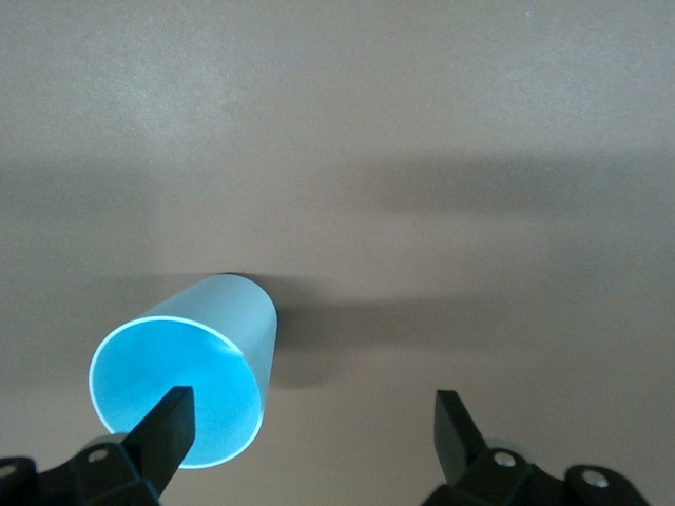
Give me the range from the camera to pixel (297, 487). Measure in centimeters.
~29.3 cm.
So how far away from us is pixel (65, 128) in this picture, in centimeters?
~22.1 cm.
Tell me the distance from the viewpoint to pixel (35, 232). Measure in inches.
~9.4 in.
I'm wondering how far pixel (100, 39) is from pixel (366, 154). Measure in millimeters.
~149 mm.
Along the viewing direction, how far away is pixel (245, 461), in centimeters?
~28.7 cm.
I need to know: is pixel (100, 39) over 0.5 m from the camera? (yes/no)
No.
